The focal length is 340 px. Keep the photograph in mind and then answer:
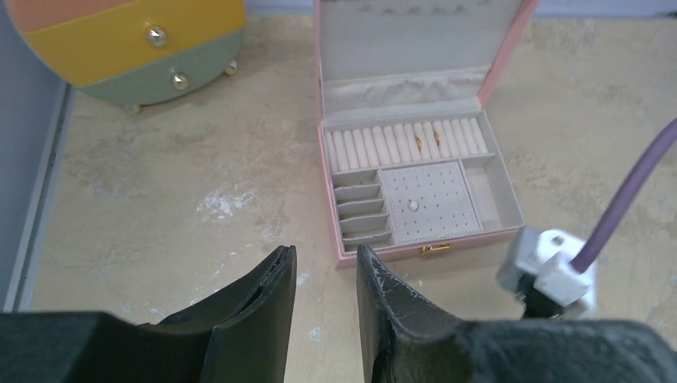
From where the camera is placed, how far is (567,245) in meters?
0.202

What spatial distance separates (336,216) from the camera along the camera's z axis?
0.387m

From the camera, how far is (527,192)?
1.699ft

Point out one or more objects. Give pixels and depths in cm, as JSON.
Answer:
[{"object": "pale stud", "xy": [413, 205], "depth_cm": 41.1}, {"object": "pink box", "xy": [416, 251], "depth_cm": 42.0}]

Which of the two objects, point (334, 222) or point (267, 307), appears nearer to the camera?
point (267, 307)

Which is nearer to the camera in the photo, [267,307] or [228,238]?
[267,307]

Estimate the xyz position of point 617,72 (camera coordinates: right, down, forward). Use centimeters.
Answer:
(50.2, -22.5, 62.2)

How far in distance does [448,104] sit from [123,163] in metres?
0.455

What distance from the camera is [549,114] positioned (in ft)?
1.881

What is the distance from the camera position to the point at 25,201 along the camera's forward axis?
46.2 cm

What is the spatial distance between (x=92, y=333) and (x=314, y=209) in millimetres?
446

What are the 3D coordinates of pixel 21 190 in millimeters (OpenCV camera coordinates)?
(-437, -6, 461)

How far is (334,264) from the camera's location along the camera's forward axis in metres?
0.453

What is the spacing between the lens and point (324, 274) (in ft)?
1.472

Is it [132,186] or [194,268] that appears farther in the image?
[132,186]

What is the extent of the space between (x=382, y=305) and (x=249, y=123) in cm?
47.7

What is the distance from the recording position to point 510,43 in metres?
0.398

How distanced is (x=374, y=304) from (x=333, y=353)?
0.373 metres
